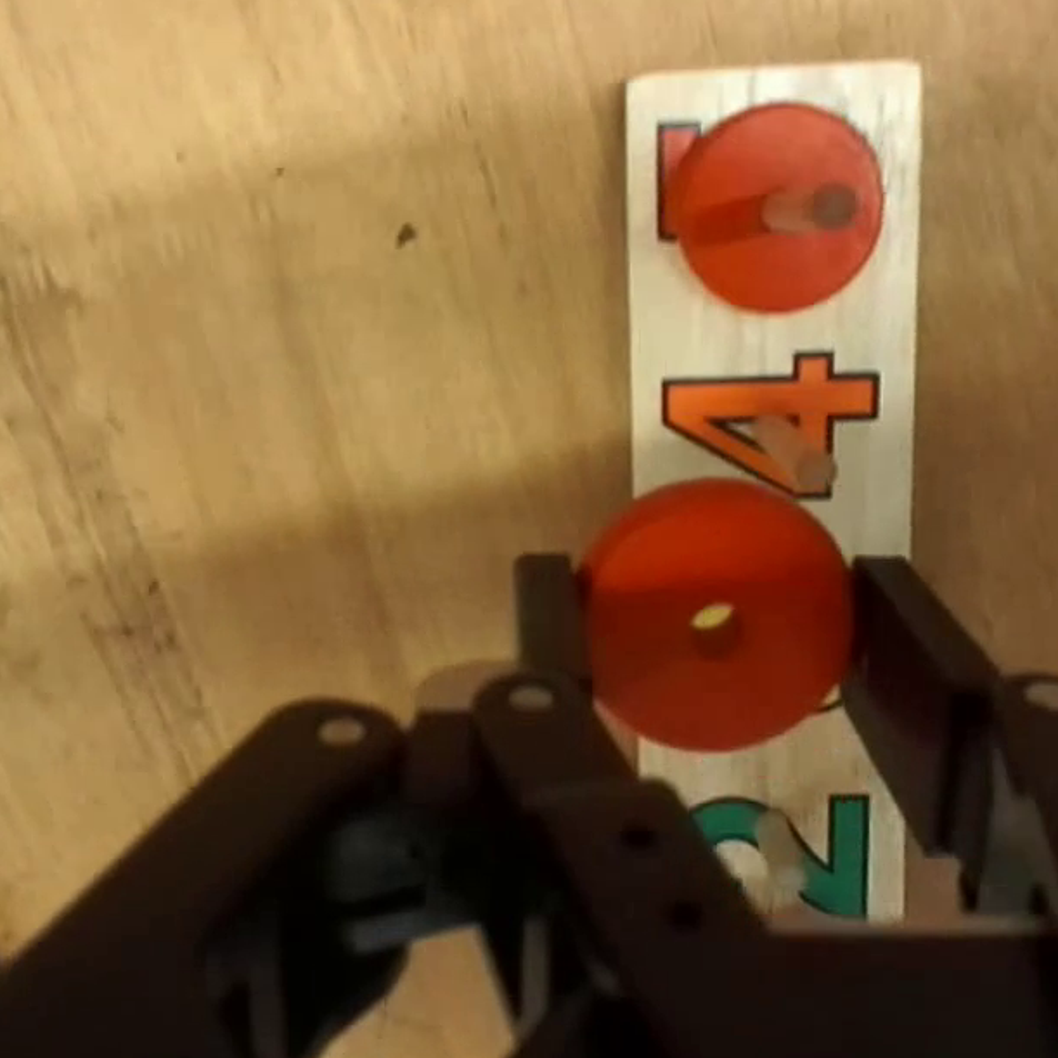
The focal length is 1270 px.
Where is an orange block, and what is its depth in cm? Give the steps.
Pixel: (705, 554)
Edge pixels: (704, 478), (732, 750)
Size in pixels = sqrt((732 - 704)^2 + (750 - 478)^2) = 273 px
Actual size ≈ 3.6 cm
Depth = focal length * actual size / size in pixels = 1270 * 3.6 / 273 = 16.7 cm
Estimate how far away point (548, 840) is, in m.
0.097
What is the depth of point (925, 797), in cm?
13.9
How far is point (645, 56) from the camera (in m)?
0.242
